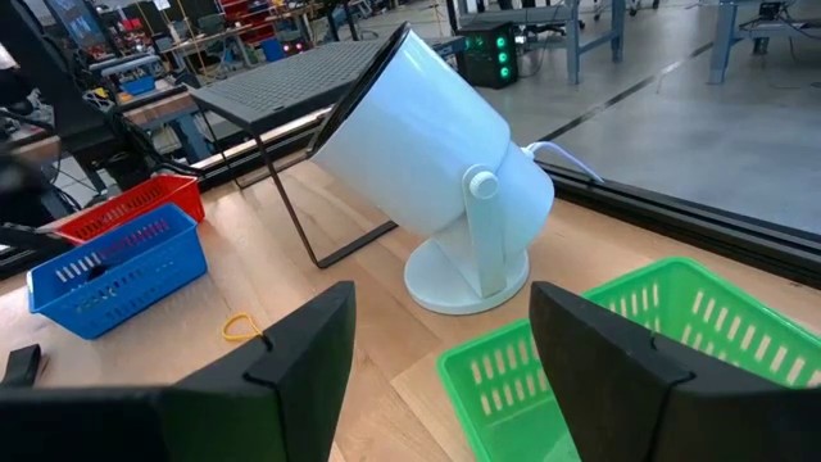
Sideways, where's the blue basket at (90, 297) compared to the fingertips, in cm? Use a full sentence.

Relative to the jaws, the side-to-side position of the blue basket at (90, 297) is 30.4 cm to the left.

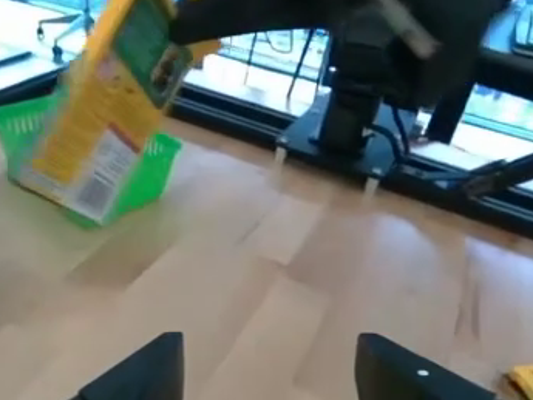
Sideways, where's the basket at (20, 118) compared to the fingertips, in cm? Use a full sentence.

Relative to the jaws, the side-to-side position of the basket at (20, 118) is 20.3 cm to the left.

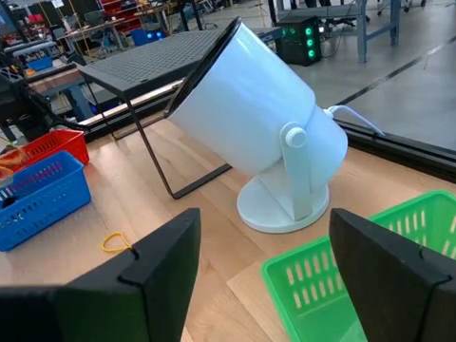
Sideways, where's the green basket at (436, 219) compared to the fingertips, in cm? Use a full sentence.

Relative to the jaws, the side-to-side position of the green basket at (436, 219) is 13.9 cm to the right.

